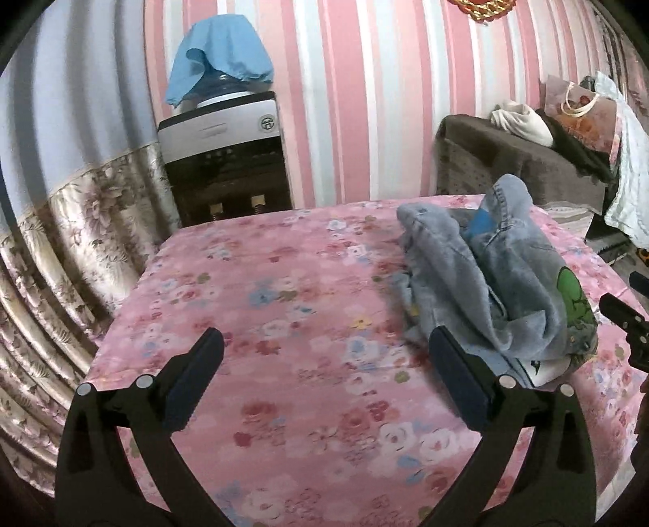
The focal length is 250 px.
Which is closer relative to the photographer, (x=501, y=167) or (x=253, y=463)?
(x=253, y=463)

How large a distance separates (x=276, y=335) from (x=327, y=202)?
839mm

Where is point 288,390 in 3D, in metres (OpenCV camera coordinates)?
(-0.036, 0.132, 0.228)

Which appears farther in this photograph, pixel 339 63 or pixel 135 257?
pixel 339 63

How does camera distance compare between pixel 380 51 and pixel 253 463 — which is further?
pixel 380 51

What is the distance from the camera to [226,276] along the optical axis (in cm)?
39.6

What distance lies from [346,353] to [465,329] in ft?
0.42

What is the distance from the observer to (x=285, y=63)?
702 millimetres

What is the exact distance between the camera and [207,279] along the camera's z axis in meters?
0.40

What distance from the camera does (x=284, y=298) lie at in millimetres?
344

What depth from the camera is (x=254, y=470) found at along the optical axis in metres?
0.16

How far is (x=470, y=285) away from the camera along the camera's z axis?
0.659ft

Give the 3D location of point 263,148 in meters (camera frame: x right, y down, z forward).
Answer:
(-0.159, -0.292, 0.600)

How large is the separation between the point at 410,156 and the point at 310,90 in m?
0.49

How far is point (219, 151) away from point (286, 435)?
64.5 cm

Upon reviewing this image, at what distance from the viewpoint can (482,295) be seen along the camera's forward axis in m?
0.19

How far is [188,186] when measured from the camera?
2.032ft
